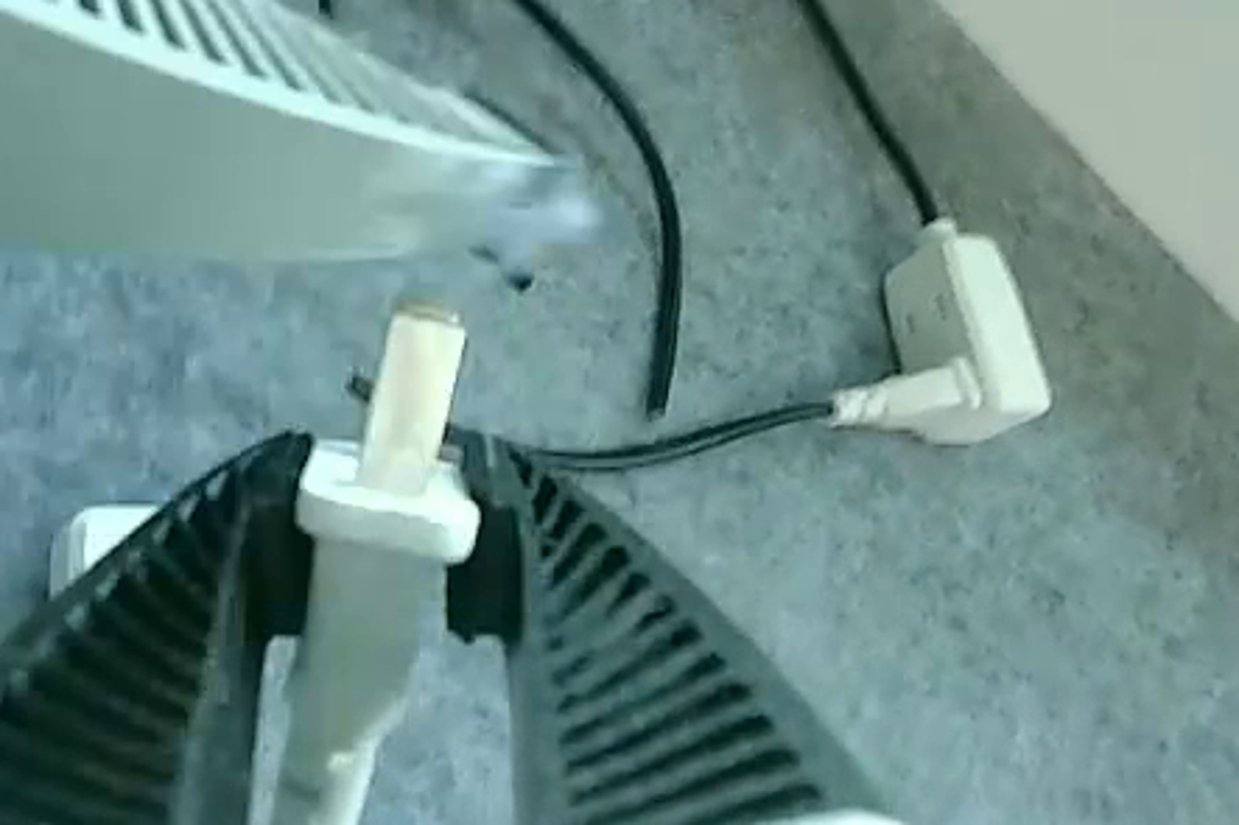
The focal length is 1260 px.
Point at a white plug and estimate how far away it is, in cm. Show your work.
Location: (974, 381)
Endpoints: (926, 438), (1003, 258)
Apparent span = √((1003 − 926)² + (438 − 258)²) = 196 px
True span ≈ 5.2 cm
Distance = focal length × true span / apparent span = 1260 × 5.2 / 196 = 33.4 cm
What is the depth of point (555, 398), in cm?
27.8
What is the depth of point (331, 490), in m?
0.112
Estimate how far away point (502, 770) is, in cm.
23.3
